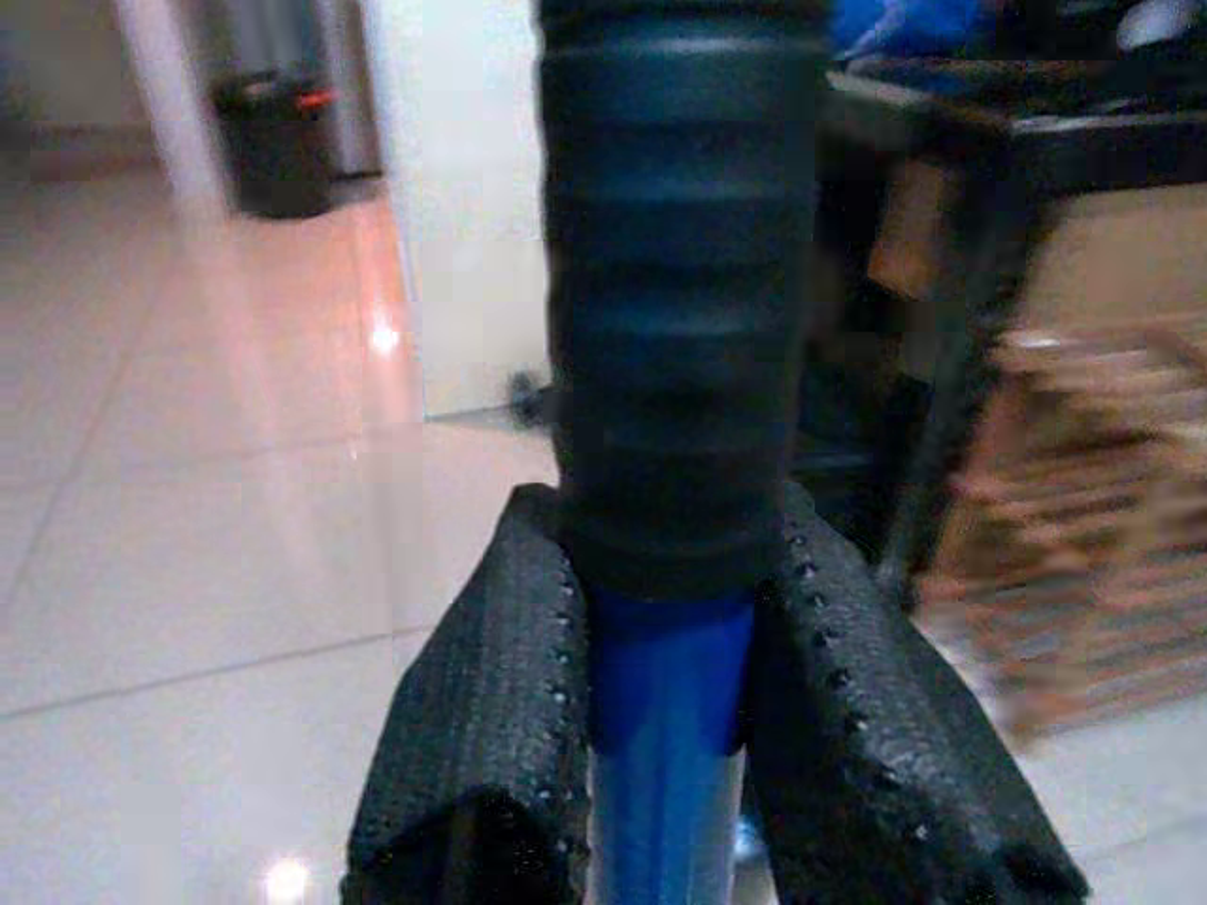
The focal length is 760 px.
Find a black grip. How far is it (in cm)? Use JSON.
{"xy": [676, 104], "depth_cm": 5.8}
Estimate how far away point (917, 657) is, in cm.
6.5
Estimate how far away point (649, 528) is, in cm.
6.7
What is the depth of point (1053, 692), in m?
0.822
